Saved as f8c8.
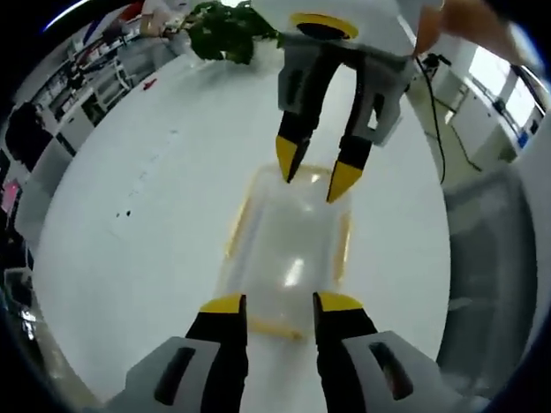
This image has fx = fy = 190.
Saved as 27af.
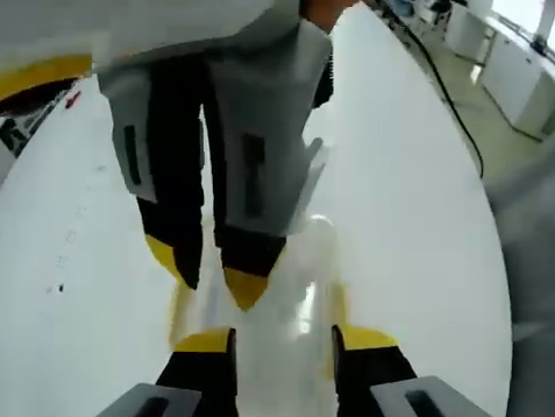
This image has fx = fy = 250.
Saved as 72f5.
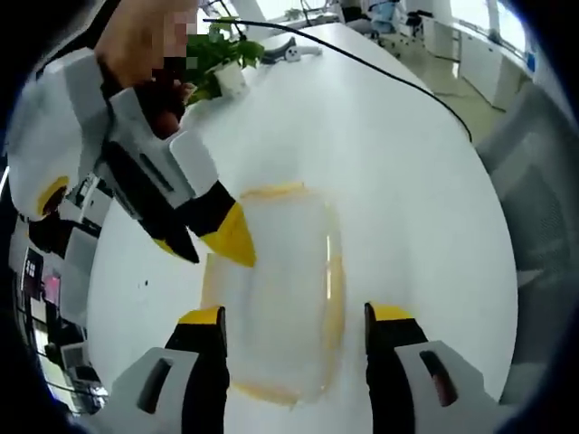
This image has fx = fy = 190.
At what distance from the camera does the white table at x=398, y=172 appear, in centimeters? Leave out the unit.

21.7

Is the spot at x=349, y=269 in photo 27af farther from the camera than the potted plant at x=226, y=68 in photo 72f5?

No

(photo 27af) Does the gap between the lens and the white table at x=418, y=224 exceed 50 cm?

No

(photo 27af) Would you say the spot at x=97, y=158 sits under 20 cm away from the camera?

No

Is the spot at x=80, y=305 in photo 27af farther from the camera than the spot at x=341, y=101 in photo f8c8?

No

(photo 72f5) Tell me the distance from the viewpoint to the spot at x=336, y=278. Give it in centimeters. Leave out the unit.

18.8

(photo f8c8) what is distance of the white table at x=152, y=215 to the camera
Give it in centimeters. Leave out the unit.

26.6

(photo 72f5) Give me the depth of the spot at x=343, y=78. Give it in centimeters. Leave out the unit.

36.5

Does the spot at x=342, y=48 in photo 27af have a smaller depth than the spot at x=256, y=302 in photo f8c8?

No

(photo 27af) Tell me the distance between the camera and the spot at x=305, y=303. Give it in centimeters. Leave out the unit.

21.7

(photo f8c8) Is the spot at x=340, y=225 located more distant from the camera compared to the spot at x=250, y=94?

No

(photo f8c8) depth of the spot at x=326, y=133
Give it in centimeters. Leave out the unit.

33.7

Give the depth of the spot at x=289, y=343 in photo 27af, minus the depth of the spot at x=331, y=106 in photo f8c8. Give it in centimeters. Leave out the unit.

-18.7

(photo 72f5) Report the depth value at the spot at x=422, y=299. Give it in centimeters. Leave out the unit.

14.8

